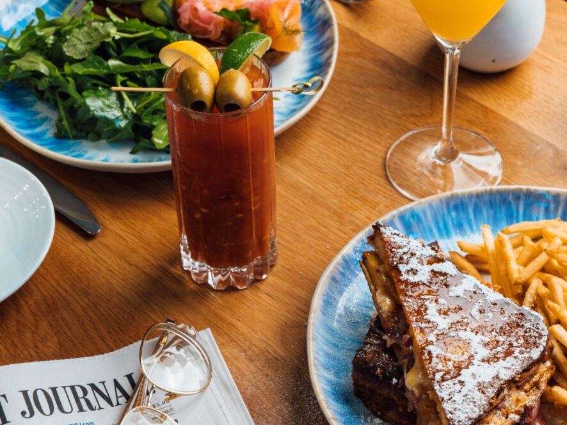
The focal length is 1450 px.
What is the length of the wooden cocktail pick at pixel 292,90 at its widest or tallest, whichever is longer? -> 134 mm
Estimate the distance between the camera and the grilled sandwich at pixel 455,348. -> 833 mm
